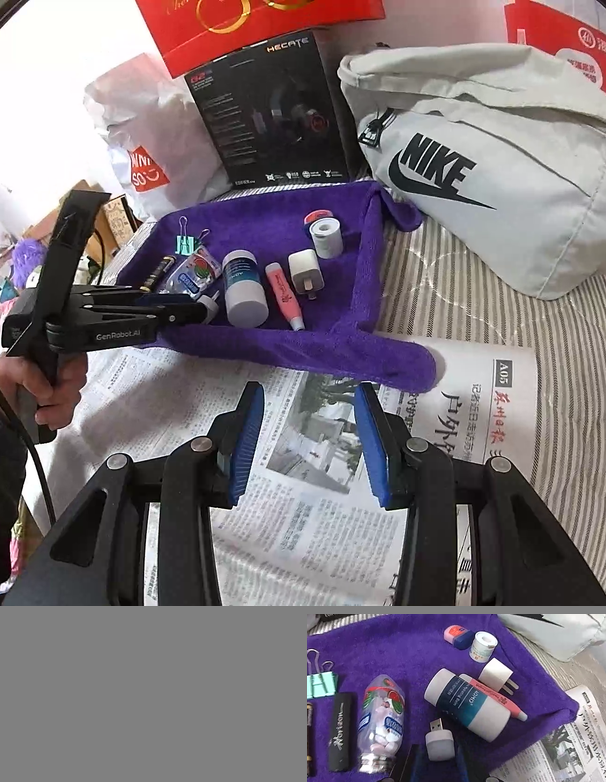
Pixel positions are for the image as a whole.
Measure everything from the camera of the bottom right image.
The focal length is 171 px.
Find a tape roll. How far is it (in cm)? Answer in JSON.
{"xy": [483, 646], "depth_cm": 19.3}
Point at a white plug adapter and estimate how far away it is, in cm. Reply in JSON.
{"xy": [497, 675], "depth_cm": 17.5}
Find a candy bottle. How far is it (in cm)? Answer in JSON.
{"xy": [381, 724], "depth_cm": 12.0}
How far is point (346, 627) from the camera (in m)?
0.176
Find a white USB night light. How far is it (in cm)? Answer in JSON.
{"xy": [438, 742], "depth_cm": 13.2}
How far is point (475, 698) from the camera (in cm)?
14.3
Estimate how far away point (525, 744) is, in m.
0.135
